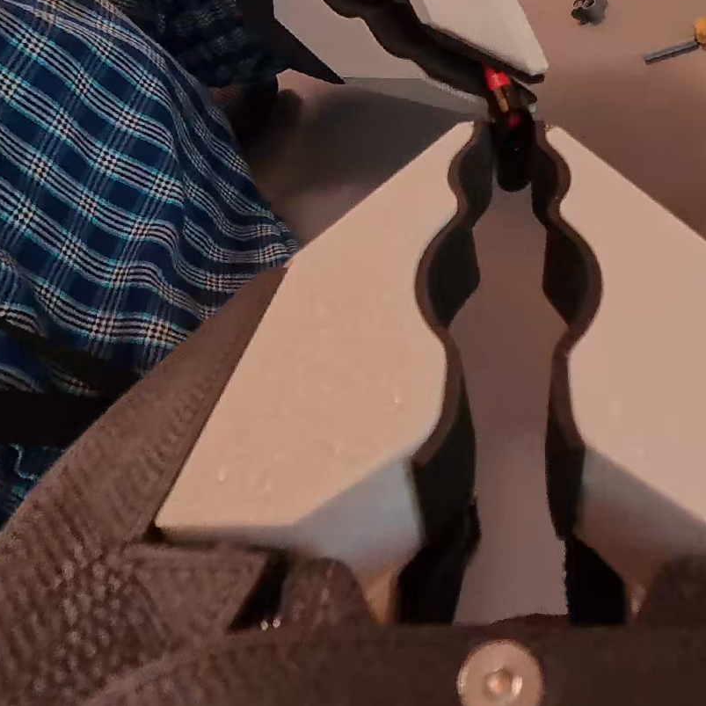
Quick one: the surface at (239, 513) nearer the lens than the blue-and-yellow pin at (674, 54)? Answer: Yes
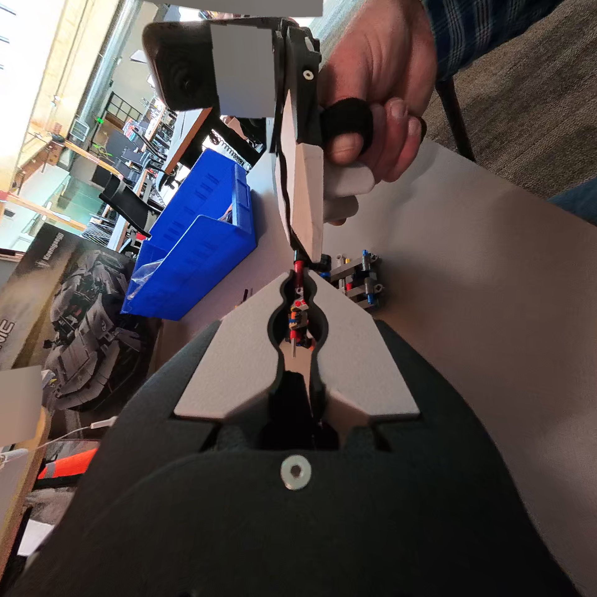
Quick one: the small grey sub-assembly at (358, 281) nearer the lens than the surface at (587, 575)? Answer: No
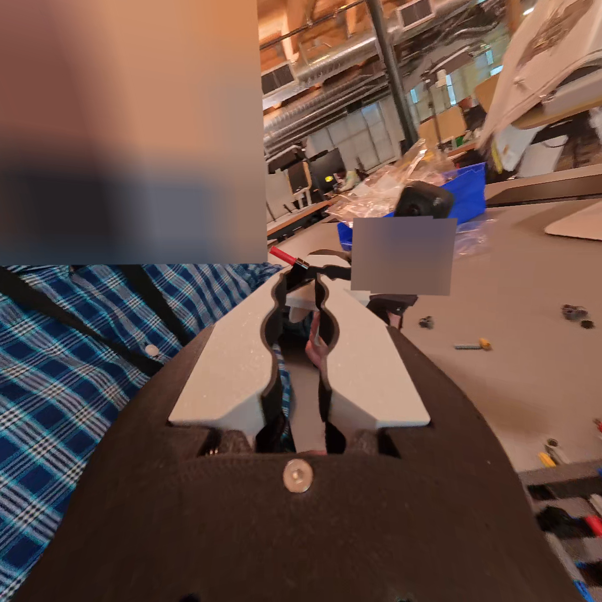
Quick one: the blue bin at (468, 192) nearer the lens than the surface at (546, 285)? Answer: No
